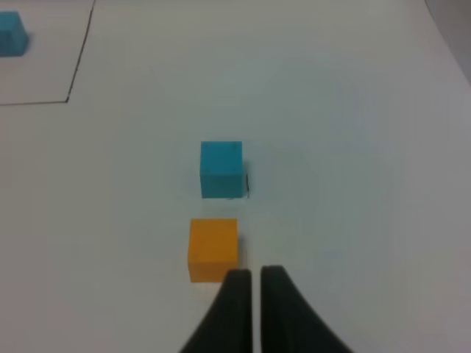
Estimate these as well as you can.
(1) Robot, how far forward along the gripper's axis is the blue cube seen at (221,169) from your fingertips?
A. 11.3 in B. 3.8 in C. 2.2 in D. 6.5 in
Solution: A.
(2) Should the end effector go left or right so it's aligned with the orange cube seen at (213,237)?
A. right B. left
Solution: B.
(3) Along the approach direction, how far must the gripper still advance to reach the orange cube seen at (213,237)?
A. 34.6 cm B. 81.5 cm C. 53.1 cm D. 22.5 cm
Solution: D.
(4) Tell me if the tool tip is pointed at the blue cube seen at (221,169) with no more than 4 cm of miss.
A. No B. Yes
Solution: A.
